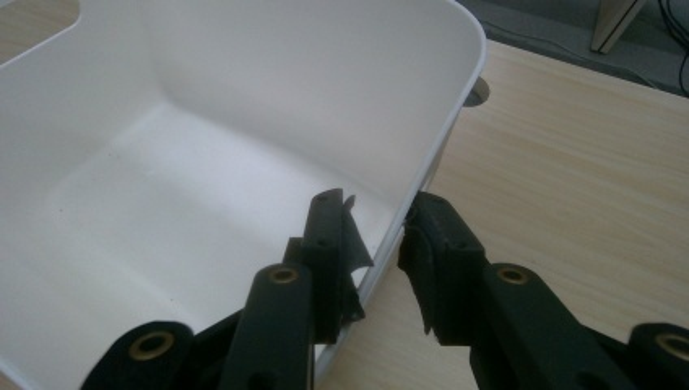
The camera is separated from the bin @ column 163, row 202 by 10.1 in.
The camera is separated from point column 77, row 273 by 9.0 in.
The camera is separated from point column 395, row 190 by 9.7 in.
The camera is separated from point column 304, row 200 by 10.1 in.
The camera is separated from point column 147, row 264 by 9.2 in.
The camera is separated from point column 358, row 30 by 7.8 in.
